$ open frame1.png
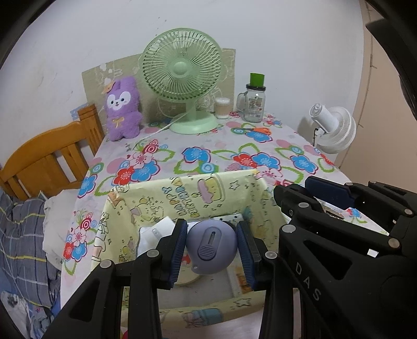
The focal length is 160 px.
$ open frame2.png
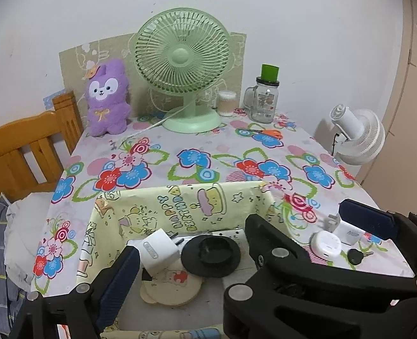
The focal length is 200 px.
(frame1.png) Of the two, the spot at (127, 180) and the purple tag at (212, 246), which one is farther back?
The spot at (127, 180) sits farther back.
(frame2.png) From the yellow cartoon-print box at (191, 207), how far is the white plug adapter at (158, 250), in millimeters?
63 millimetres or so.
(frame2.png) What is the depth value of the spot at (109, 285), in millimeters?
The camera is 67 millimetres from the spot at (109, 285).
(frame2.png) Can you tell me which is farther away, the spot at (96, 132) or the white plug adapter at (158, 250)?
The more distant is the spot at (96, 132).
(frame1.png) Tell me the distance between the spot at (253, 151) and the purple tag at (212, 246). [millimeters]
Looks like 351 millimetres.
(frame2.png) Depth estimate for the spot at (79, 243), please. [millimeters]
Approximately 240 millimetres.
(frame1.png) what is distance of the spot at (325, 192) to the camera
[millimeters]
111 millimetres, roughly.
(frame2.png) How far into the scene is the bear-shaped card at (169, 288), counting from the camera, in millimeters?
Maybe 190 millimetres.
